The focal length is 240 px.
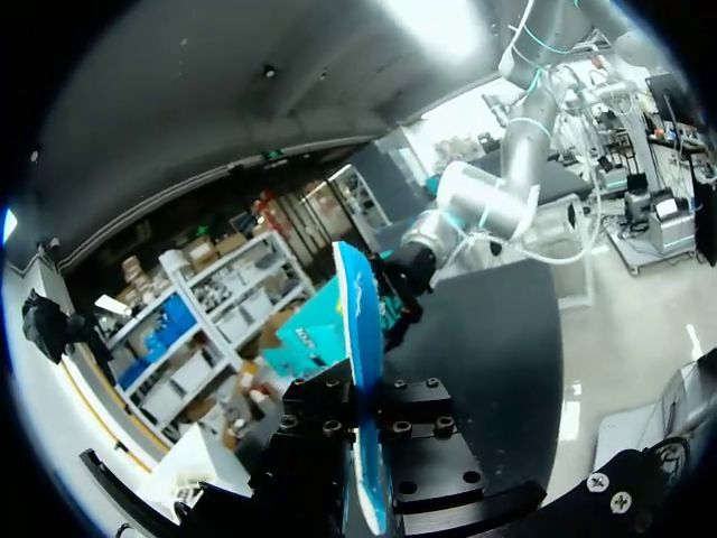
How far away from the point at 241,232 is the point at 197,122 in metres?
1.601

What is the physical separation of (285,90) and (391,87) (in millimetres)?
2969

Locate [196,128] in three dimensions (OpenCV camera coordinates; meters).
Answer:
(-2.046, -1.776, 1.809)

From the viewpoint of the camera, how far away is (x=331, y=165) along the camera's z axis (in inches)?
177.03

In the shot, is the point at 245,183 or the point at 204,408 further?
the point at 245,183

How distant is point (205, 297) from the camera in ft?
6.024

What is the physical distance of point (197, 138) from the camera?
6.087 ft

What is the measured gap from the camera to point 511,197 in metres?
0.318

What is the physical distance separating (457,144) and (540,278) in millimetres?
6209

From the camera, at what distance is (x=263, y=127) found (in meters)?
2.624

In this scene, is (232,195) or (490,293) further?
(232,195)

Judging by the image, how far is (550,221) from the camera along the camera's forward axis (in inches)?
82.24

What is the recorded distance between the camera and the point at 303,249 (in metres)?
2.891

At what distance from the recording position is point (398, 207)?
1854 millimetres

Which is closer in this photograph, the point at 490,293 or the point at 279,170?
the point at 490,293

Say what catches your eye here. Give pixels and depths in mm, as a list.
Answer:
- insole (361, 359): 92 mm

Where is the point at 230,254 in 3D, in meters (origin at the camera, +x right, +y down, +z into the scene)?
(-1.376, -0.228, 2.051)

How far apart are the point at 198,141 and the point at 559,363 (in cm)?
329.9
